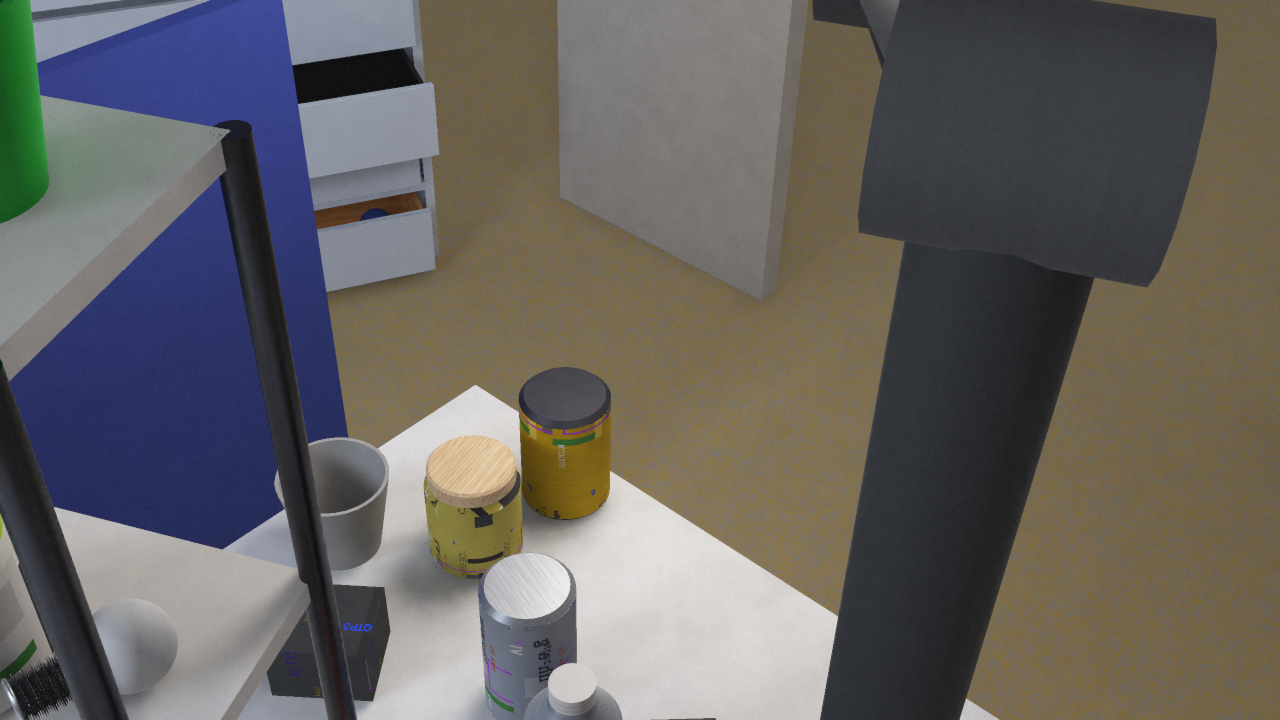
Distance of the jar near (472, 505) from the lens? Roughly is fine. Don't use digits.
One hundred one centimetres
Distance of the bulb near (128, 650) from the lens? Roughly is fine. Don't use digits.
Sixty-two centimetres
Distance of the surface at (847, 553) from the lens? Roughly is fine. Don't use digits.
Two hundred seven centimetres
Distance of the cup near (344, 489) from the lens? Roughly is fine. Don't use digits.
One hundred ten centimetres
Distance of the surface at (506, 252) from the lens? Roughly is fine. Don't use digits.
Two hundred sixty-seven centimetres
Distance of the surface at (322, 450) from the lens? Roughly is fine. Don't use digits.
One hundred eight centimetres
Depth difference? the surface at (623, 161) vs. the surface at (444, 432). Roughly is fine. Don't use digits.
One hundred forty-four centimetres
